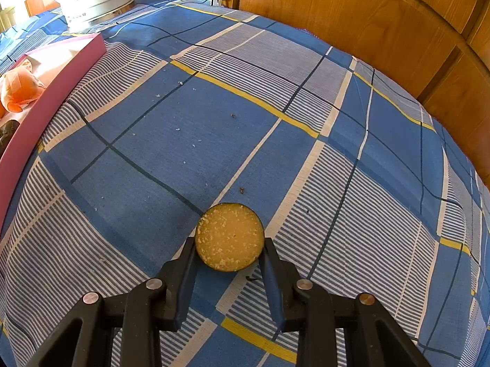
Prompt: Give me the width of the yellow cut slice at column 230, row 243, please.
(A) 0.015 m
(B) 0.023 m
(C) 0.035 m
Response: C

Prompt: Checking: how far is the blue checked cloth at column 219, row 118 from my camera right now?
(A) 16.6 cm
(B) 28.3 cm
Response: A

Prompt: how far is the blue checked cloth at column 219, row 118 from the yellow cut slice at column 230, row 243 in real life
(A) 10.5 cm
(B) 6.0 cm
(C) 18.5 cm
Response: A

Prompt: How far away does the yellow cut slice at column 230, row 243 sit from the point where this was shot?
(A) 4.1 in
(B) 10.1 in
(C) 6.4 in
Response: A

